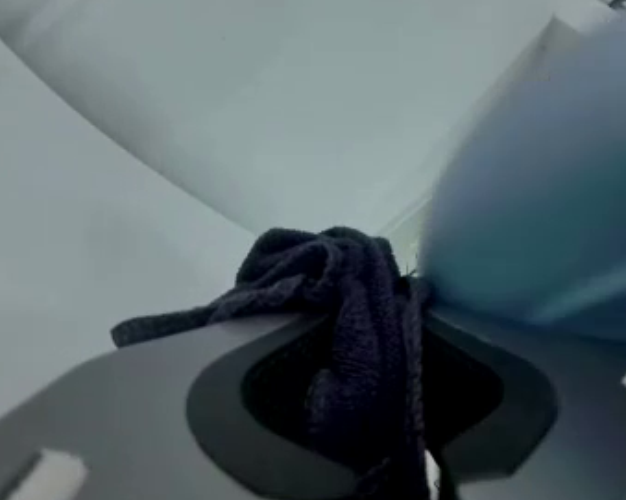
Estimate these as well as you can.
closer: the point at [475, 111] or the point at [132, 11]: The point at [132, 11]
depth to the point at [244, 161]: 0.61 metres
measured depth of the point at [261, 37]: 0.37 metres
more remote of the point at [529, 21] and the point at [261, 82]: The point at [529, 21]
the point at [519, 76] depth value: 1.09 metres
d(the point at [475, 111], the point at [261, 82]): 1.23 metres
